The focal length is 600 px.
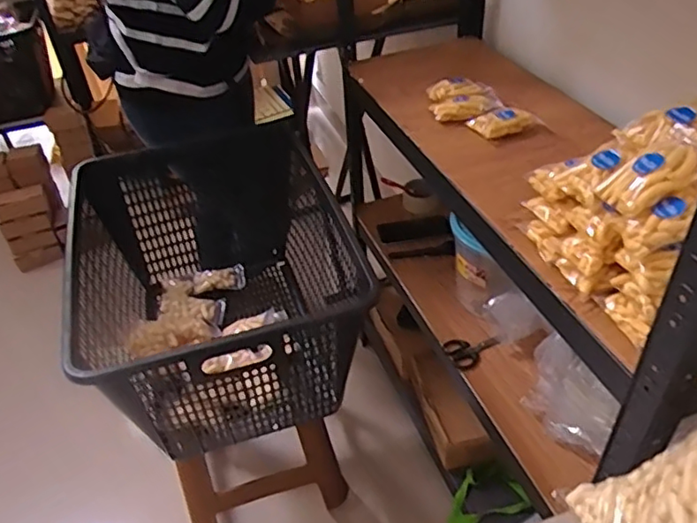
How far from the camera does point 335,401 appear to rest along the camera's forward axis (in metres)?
0.991

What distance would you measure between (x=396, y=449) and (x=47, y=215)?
5.005ft

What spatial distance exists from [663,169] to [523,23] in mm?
717

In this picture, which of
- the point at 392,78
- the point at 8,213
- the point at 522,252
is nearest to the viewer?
the point at 522,252

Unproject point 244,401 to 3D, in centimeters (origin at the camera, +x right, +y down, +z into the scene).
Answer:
(-15.8, 21.2, 89.4)

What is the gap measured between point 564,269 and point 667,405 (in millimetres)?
189

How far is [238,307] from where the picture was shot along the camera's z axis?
123.8cm

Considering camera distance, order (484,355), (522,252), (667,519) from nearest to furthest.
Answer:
1. (667,519)
2. (522,252)
3. (484,355)

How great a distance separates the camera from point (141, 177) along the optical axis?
1.188m

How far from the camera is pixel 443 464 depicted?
4.377 ft

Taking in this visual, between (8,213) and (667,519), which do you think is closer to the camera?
(667,519)

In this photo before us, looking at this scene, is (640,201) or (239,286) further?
(239,286)

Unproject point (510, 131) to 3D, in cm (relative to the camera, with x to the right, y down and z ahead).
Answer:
(26.0, -21.0, 97.4)

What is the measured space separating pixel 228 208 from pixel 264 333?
0.599m

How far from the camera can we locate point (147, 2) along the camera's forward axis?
112.0 cm

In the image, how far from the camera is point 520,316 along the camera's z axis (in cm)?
109.1

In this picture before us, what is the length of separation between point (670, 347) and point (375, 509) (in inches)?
50.45

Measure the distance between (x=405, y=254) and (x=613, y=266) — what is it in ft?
2.344

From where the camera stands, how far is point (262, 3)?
110.3 centimetres

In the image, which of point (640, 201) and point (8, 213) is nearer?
point (640, 201)

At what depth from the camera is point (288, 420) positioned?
0.992 m

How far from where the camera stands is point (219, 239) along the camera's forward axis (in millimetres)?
1356

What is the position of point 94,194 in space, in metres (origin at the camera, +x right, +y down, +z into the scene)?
(-0.509, -0.133, 1.170)
